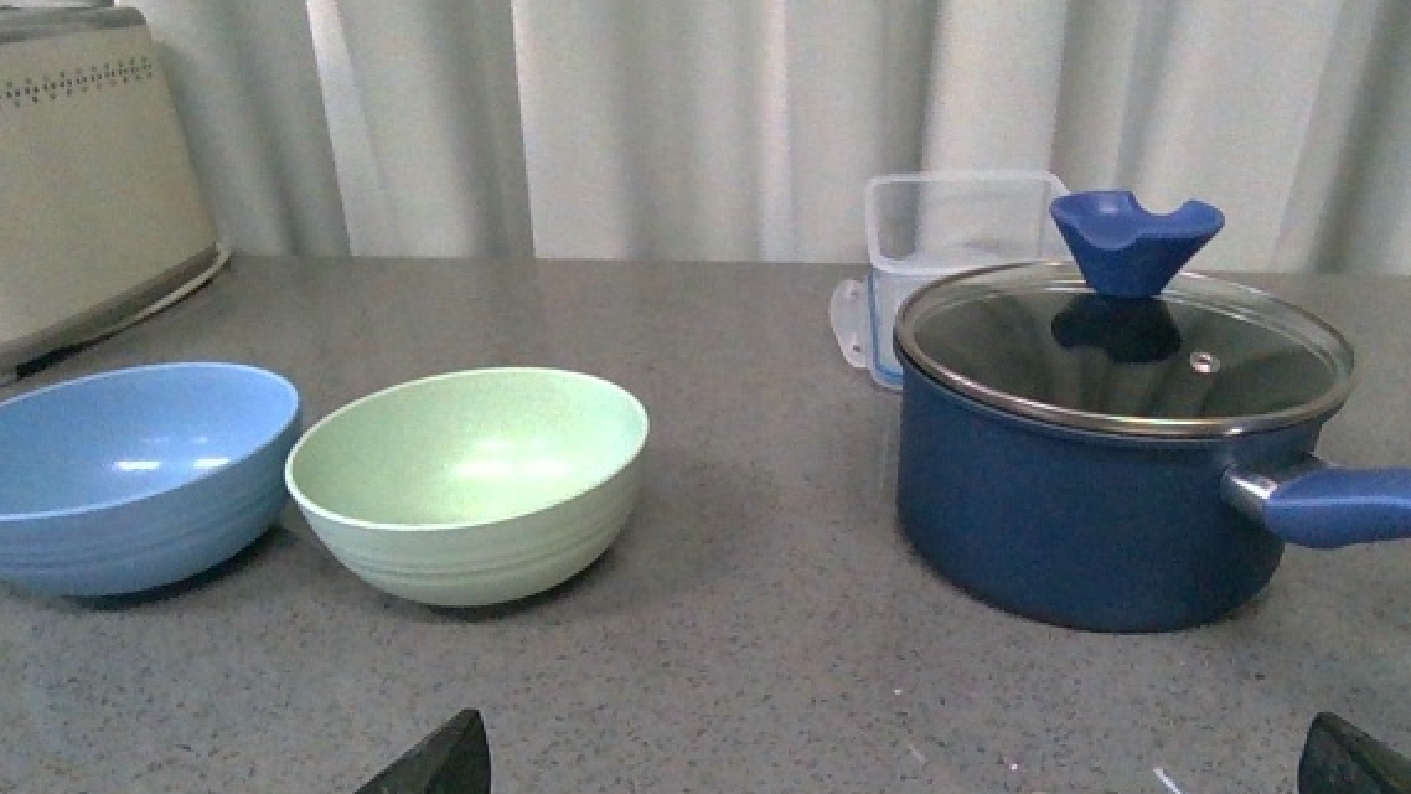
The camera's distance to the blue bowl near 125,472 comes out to 43 cm.
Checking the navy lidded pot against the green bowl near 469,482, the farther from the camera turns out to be the green bowl.
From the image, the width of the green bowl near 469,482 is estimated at 12 cm.
